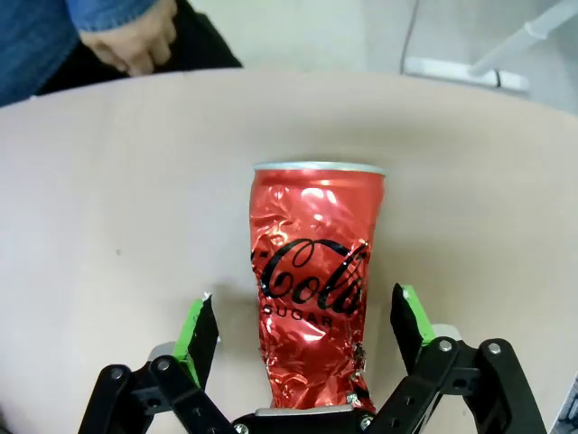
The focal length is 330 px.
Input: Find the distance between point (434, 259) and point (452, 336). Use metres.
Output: 0.049
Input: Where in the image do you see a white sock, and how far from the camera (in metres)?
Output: No white sock in this image
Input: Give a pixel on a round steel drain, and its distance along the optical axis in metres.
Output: Not in view
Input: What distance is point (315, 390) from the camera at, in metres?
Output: 0.124
